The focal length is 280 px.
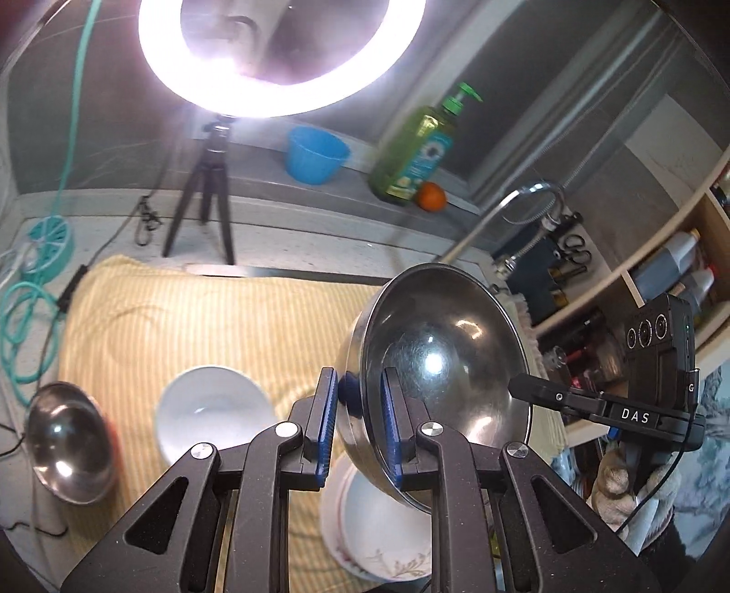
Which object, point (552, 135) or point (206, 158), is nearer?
point (206, 158)

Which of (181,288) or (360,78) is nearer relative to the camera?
(360,78)

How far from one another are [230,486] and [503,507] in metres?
0.076

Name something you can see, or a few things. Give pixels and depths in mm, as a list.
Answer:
- steel bowl (438, 365): 176 mm
- small bowls (215, 411): 232 mm

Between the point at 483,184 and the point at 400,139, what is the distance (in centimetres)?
41.9

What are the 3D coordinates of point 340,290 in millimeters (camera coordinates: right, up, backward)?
(-30, 19, -428)

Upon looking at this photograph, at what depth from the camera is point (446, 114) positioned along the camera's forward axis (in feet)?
1.295

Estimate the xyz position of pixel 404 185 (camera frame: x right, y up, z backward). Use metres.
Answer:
(0.084, 0.224, -0.498)

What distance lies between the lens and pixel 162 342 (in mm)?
252

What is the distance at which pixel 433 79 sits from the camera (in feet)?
1.298

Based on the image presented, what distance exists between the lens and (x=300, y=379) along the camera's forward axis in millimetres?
315

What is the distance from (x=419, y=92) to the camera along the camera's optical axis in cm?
42.2

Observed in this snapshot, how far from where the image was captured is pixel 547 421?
20.16 inches

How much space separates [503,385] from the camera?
0.178 m

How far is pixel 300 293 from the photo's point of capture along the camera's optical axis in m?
0.388

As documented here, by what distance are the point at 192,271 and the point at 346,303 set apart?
234 mm

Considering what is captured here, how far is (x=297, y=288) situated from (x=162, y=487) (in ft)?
1.161

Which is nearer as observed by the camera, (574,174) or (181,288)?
(181,288)
